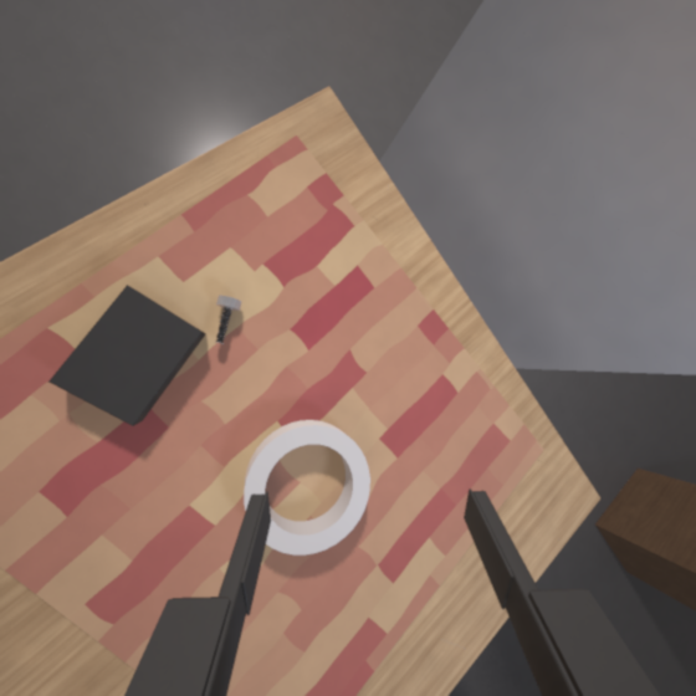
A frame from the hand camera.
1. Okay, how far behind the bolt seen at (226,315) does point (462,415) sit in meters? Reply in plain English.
About 0.076 m.
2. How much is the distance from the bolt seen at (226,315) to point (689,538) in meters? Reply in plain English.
It comes to 1.875 m.
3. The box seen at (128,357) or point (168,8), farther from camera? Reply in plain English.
It would be point (168,8).
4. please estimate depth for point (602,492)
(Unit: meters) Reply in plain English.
About 1.515 m.
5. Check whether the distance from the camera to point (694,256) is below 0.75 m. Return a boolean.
true
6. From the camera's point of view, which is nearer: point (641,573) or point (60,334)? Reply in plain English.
Looks like point (60,334).
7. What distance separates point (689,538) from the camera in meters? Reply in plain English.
Somewhere near 1.241 m.
